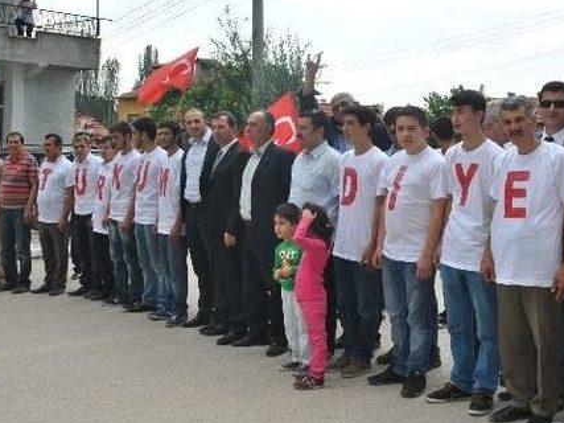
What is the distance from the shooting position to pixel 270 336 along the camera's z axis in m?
7.81

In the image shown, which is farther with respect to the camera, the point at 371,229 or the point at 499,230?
the point at 371,229

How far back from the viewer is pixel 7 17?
24777 millimetres

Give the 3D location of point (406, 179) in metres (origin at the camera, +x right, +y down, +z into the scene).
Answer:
(0.87, -0.23, 6.00)

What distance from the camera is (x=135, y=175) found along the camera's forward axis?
940cm

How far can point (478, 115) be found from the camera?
18.3 ft

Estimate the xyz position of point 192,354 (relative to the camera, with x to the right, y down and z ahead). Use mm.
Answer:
(-763, 1216, 7305)

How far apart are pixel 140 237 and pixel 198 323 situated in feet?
4.07

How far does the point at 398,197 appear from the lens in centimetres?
604

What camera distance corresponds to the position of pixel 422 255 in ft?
19.0

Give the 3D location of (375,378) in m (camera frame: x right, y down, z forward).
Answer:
(0.69, 1.23, 6.32)

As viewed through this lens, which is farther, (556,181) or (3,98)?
(3,98)

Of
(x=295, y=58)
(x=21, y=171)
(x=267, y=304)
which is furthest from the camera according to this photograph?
(x=295, y=58)

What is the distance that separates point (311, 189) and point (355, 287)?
0.87 metres

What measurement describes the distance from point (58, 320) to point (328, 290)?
10.5 feet

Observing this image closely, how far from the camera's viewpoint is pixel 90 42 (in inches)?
1019

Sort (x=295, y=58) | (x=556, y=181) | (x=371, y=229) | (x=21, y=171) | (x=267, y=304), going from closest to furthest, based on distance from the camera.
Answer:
(x=556, y=181) → (x=371, y=229) → (x=267, y=304) → (x=21, y=171) → (x=295, y=58)

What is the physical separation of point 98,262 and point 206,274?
2055 mm

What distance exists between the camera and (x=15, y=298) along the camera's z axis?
33.8 ft

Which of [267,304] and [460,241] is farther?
[267,304]

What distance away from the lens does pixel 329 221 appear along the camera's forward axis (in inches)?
268

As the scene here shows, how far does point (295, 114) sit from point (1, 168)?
4028 mm

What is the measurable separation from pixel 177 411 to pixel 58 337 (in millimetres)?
2761
